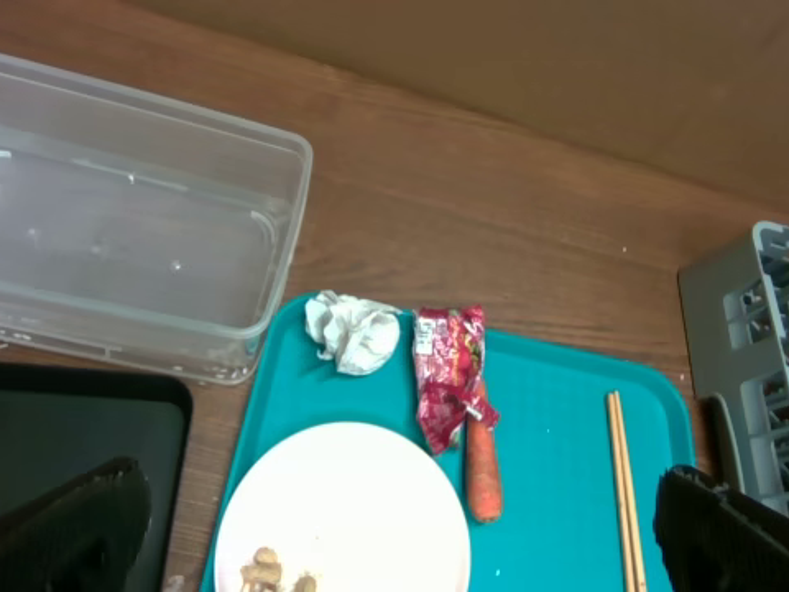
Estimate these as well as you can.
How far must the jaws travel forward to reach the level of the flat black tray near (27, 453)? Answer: Roughly 22.2 centimetres.
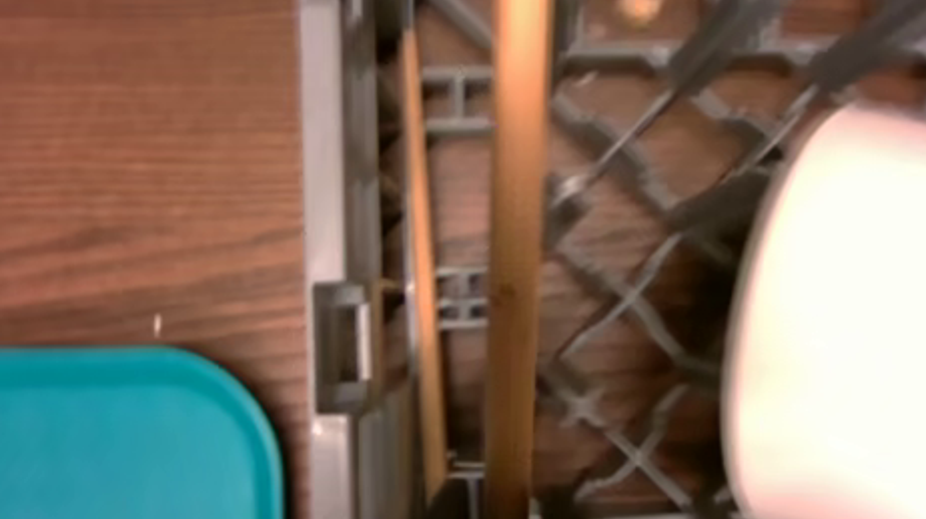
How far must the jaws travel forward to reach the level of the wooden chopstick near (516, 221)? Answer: Roughly 1.1 centimetres.
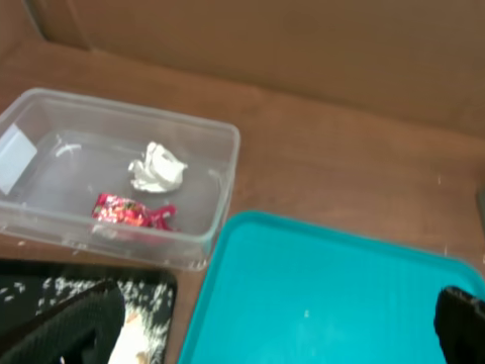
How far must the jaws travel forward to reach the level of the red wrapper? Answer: Roughly 33.1 centimetres.
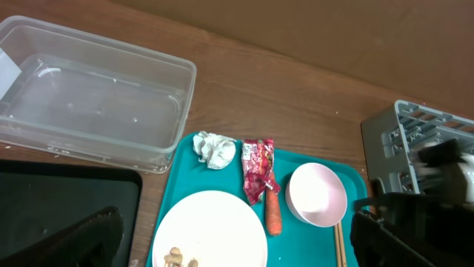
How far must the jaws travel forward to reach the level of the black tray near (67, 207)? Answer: Roughly 21.8 centimetres.
